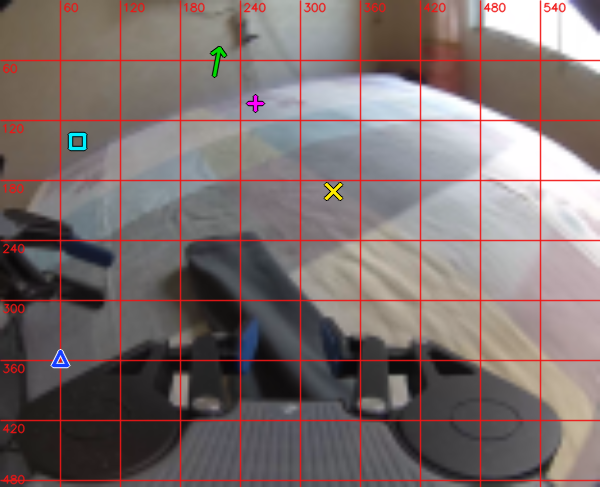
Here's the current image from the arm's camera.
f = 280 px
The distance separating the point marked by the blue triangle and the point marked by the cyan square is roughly 1403 mm.
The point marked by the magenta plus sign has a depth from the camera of 763 mm.
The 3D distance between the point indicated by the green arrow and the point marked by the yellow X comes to 1428 mm.
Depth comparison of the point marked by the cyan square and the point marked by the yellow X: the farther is the point marked by the cyan square.
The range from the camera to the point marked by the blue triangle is 215 mm.
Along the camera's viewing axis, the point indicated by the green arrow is 1196 mm out.
